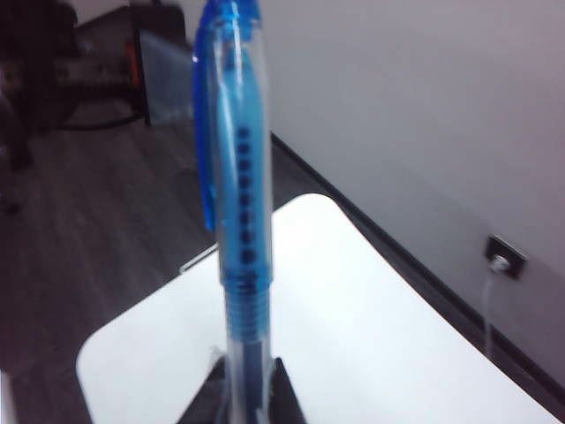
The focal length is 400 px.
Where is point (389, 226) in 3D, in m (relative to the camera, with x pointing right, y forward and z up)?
(0.321, 1.262, -0.050)

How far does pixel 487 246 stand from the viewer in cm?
91.8

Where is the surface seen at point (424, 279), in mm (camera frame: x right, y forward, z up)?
(420, 1238, -212)

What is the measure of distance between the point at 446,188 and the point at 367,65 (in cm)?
34.2

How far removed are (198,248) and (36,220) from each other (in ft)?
2.548

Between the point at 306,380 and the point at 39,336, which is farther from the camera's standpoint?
the point at 39,336

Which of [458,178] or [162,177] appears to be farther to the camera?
[162,177]

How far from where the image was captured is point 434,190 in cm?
98.0

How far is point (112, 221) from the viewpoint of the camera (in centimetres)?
161.5

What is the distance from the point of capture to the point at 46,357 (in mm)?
1289

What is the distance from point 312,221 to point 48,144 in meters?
1.885

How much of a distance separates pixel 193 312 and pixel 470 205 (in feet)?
2.120

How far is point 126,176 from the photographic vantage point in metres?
1.778

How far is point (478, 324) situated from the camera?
1114 mm

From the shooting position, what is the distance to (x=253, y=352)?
9.1 centimetres

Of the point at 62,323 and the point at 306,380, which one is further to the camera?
the point at 62,323

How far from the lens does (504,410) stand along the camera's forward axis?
0.453m
